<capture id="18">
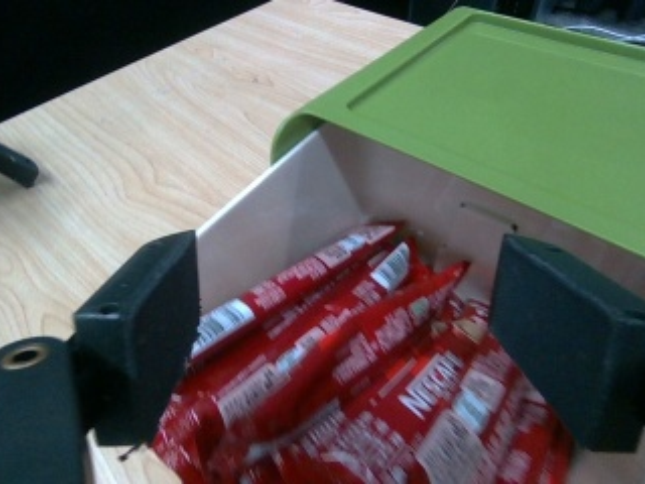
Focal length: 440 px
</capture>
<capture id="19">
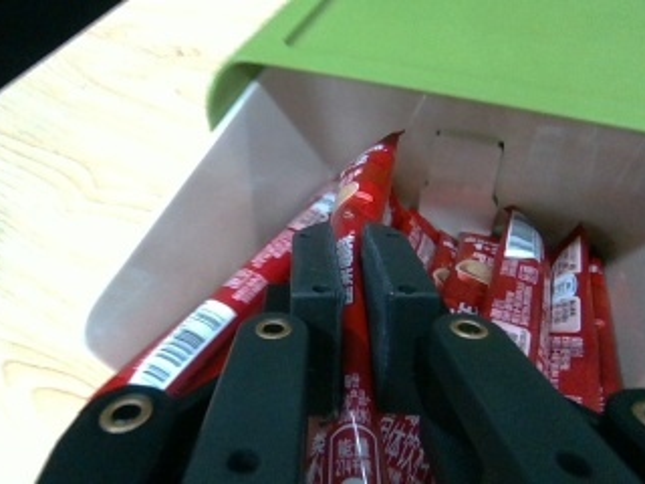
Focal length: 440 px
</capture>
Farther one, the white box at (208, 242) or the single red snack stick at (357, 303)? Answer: white box
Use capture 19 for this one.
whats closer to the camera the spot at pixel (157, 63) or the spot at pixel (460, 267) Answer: spot at pixel (460, 267)
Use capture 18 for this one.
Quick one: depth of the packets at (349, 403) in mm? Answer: 136
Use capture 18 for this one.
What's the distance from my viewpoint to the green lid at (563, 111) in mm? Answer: 167
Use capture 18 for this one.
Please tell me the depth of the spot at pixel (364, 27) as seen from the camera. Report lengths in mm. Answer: 512
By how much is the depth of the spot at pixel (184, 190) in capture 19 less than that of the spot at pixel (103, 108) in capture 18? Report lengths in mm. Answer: 285
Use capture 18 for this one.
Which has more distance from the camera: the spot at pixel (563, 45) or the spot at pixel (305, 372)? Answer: spot at pixel (563, 45)
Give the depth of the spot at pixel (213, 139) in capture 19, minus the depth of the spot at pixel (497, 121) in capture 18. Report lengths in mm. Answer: -30
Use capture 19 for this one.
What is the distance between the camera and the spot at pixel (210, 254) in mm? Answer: 146
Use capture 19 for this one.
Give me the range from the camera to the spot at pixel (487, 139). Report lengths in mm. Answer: 169
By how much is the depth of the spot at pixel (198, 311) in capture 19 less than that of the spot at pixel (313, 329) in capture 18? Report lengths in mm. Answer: 26
